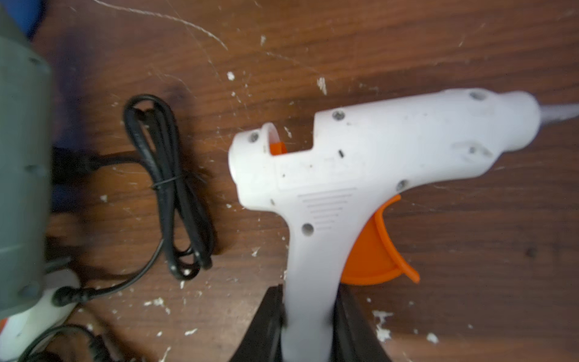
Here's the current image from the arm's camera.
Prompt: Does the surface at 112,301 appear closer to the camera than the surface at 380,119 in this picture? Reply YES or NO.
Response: NO

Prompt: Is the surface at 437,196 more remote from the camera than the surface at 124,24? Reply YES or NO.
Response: NO

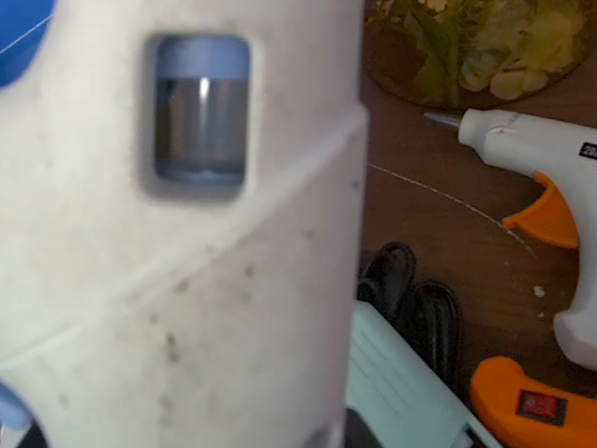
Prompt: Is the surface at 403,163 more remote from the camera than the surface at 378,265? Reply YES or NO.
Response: YES

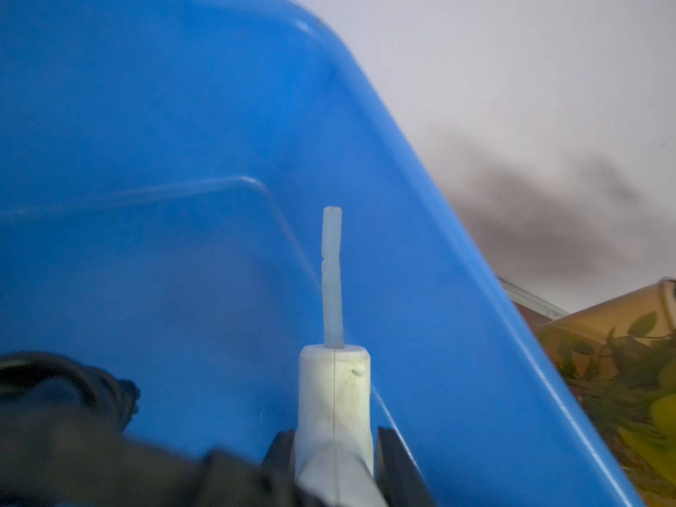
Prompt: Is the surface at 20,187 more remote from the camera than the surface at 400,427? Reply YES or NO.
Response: NO

